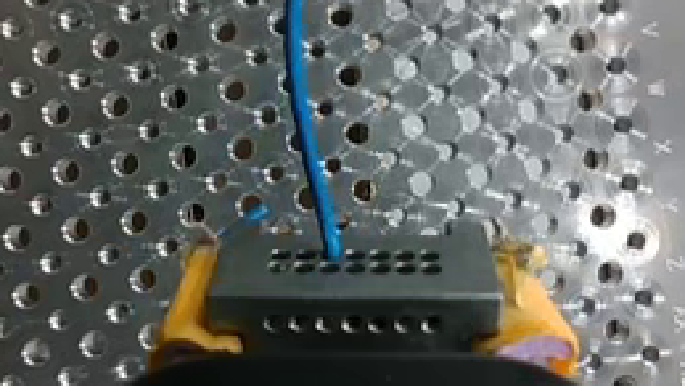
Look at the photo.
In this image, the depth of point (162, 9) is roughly 10.7 inches.
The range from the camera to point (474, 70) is 10.7 inches.
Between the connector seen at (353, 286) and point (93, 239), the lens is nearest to the connector seen at (353, 286).
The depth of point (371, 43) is 10.7 inches.
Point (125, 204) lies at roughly 10.7 inches from the camera.
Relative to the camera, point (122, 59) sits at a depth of 10.7 inches.
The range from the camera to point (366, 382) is 3.3 inches.
